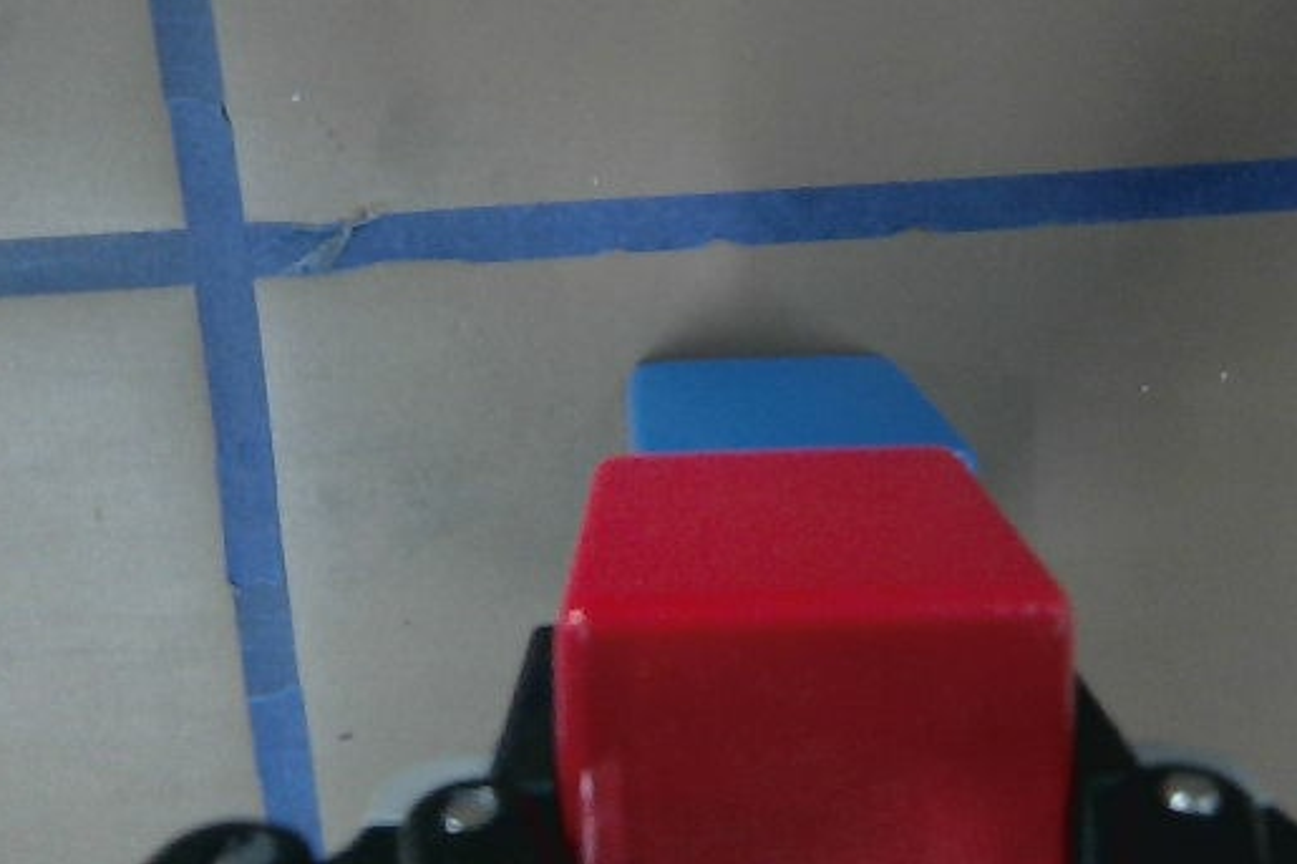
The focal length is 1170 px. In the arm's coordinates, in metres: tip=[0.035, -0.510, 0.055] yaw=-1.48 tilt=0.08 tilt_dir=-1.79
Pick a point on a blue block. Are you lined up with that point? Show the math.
Blue block: at (749, 406)
Going straight down, the gripper lands at: (739, 529)
Gap right in the picture ~ -0.001 m
Gap up in the picture ~ 0.030 m
Picture right, in the arm's axes = (cos(yaw), sin(yaw)) = (cos(-1.48), sin(-1.48)) = (0.091, -0.996)
Picture up, in the arm's axes = (-sin(yaw), cos(yaw)) = (0.996, 0.091)
Move = gap right * picture right + gap up * picture up = -0.001 * (0.091, -0.996) + 0.030 * (0.996, 0.091) = (0.030, 0.004) m
New position = tip + move = (0.035, -0.510) + (0.030, 0.004) = (0.065, -0.506) m
Length of the move = sqrt(0.030**2 + 0.004**2) = 0.030 m
Lined up (within 0.02 m)? 0.030 >= 0.02, so no
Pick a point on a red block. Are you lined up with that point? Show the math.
Red block: at (814, 641)
Going straight down, the gripper lands at: (739, 529)
Gap right in the picture ~ -0.003 m
Gap up in the picture ~ 0.028 m, ignoring height (the point only appears below the landing spot because of the viewpoint)
Picture right, in the arm's axes = (cos(yaw), sin(yaw)) = (cos(-1.48), sin(-1.48)) = (0.091, -0.996)
Picture up, in the arm's axes = (-sin(yaw), cos(yaw)) = (0.996, 0.091)
Move = gap right * picture right + gap up * picture up = -0.003 * (0.091, -0.996) + 0.028 * (0.996, 0.091) = (0.028, 0.006) m
New position = tip + move = (0.035, -0.510) + (0.028, 0.006) = (0.063, -0.504) m
Length of the move = sqrt(0.028**2 + 0.006**2) = 0.029 m
Lined up (within 0.02 m)? 0.029 >= 0.02, so no
